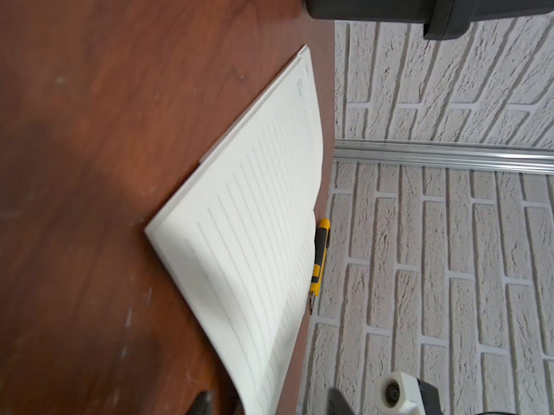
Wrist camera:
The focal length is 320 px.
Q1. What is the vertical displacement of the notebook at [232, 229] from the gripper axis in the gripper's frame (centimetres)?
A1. up by 2.3

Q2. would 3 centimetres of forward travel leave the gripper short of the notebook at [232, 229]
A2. Yes

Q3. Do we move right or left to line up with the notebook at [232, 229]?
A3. left

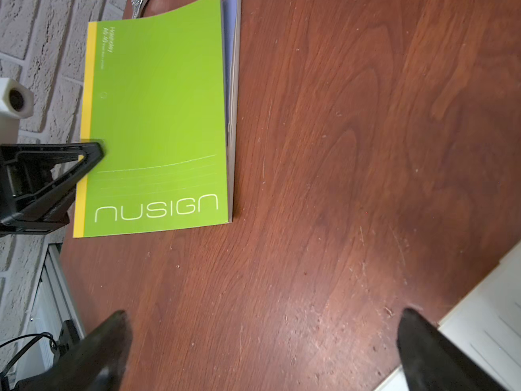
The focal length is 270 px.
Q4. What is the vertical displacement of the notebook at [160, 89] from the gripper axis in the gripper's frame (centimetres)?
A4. up by 3.8

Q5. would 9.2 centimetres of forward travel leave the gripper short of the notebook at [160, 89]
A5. Yes

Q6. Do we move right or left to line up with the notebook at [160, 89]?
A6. left

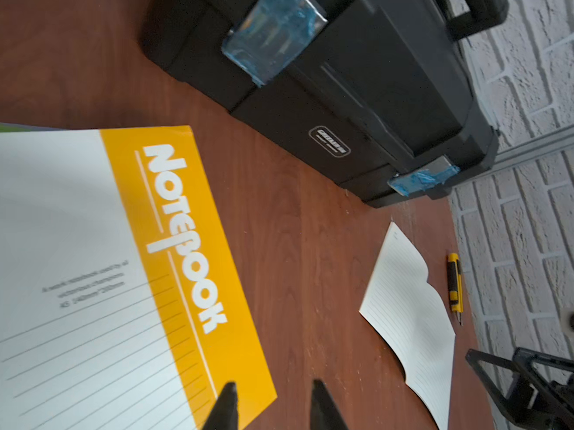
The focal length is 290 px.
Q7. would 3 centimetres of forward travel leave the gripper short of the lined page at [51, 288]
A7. Yes

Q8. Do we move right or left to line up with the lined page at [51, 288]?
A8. left

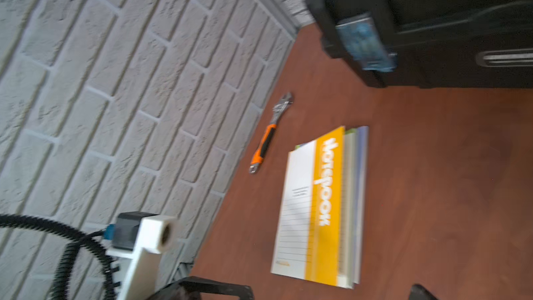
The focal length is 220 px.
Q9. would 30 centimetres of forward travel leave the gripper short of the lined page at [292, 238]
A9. No

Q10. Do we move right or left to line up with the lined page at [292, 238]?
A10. left

